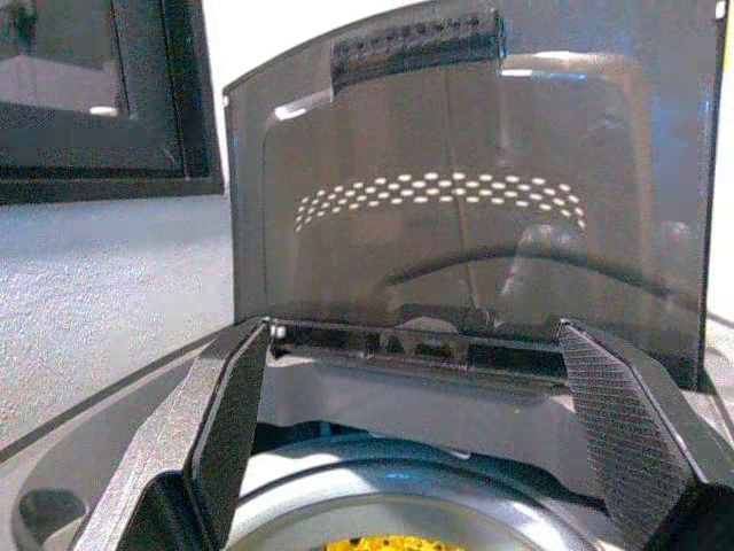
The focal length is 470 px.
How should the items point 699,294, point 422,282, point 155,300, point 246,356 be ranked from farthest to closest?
point 155,300 > point 422,282 > point 699,294 > point 246,356

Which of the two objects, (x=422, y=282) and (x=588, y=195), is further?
(x=422, y=282)

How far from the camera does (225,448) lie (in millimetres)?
80

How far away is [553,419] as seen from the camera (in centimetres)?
36.1

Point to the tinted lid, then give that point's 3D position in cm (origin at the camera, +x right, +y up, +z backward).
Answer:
[459,207], at (7.5, 4.9, -38.9)

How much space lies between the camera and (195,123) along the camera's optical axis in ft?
2.098

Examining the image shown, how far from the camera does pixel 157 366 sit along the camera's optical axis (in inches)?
15.78

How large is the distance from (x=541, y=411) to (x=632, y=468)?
0.309m

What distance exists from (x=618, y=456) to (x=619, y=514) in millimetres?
11

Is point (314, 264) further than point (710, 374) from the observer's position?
Yes

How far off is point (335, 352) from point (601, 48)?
0.329 meters

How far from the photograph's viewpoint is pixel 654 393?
80 mm

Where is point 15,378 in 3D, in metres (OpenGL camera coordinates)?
(-0.347, -0.111, -0.449)

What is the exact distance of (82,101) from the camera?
543mm

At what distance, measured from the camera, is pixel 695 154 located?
12.35 inches

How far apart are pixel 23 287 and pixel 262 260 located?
9.15 inches

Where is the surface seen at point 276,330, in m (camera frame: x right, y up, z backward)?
(-0.095, -0.066, -0.471)

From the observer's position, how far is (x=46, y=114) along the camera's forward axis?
1.601 ft
